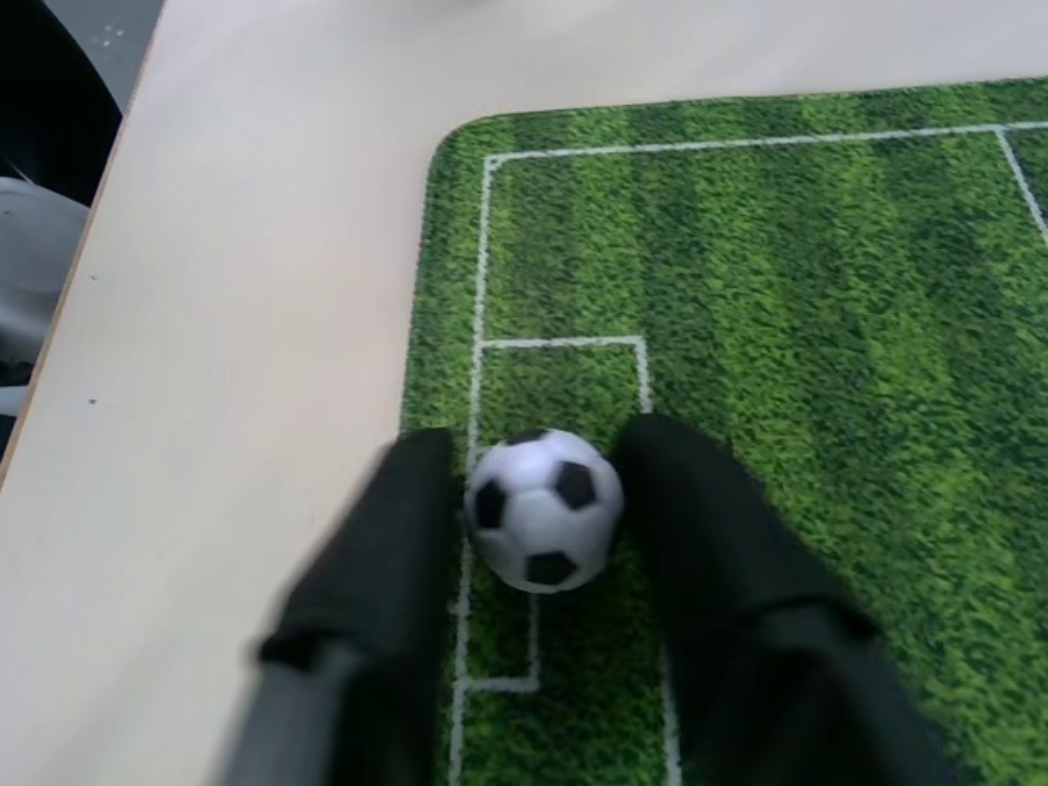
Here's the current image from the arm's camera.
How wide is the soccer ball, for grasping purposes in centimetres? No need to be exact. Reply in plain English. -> A grasp on the soccer ball requires a jaw opening of about 2 cm.
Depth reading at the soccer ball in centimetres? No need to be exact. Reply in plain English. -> The camera sees the soccer ball at a depth of 8 cm.
